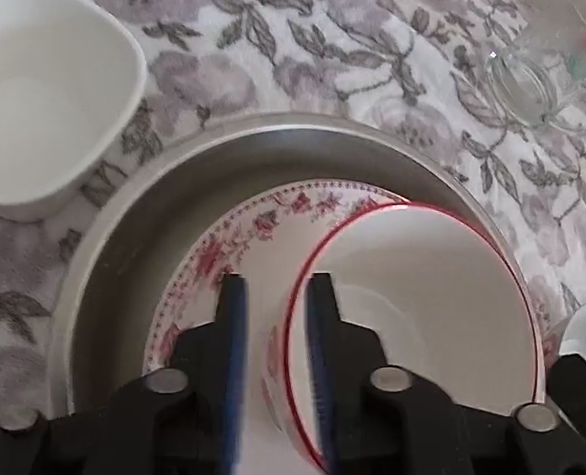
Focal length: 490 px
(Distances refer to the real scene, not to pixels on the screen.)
measured distance the point at (97, 432) to the point at (85, 331): 90 mm
measured distance the point at (108, 64) to the point at (360, 458): 204 mm
measured distance the point at (492, 324) to the point at (403, 57): 246 mm
viewer distance to the point at (492, 324): 173 mm
the point at (558, 116) distance from lens: 414 mm
viewer distance to the point at (97, 432): 73 mm
the point at (85, 331) z distance from camera: 155 mm
which farther the point at (360, 458) vs the point at (403, 57): The point at (403, 57)
